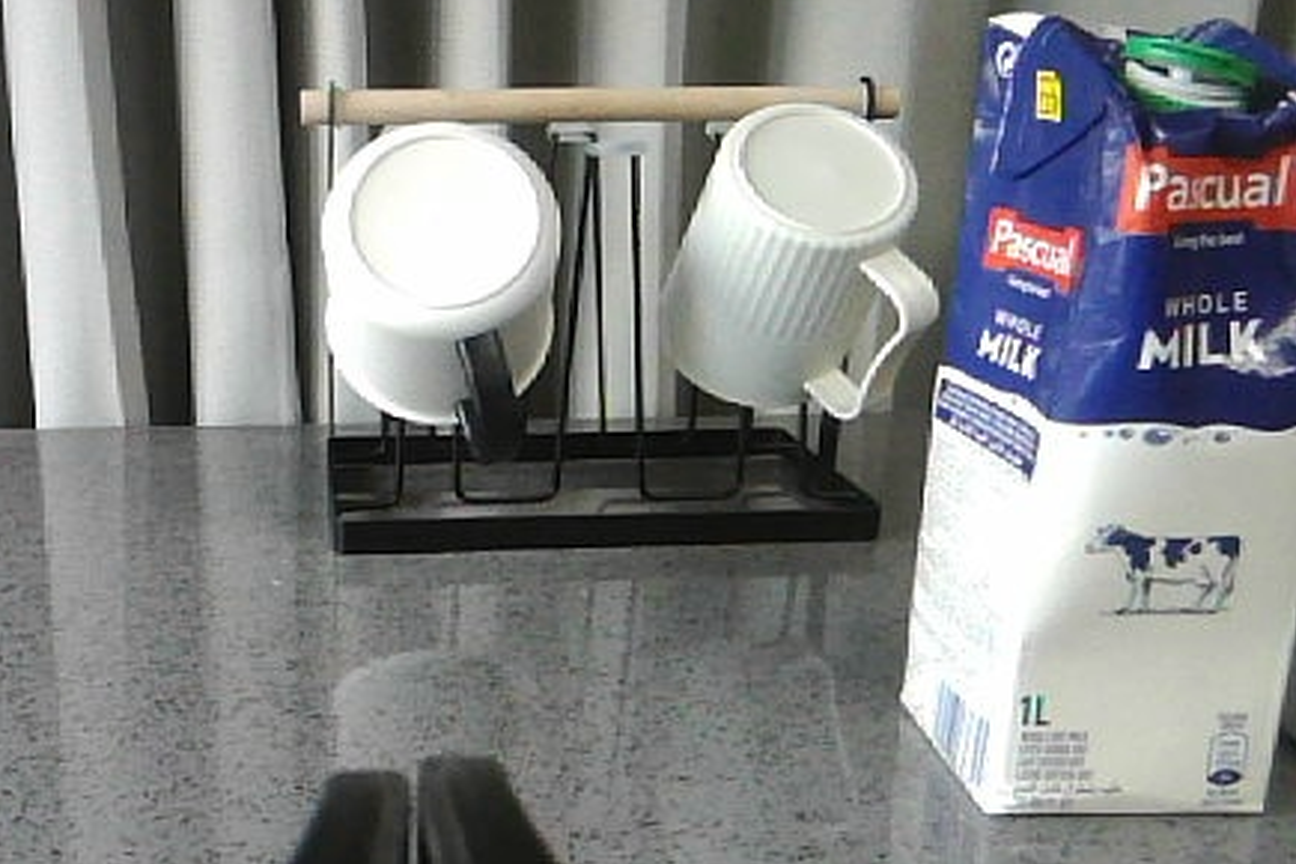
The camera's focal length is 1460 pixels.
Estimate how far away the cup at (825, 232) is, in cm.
55.2
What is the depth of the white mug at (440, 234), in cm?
54.9
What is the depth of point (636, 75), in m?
0.730
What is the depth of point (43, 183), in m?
0.729
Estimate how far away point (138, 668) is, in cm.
48.0
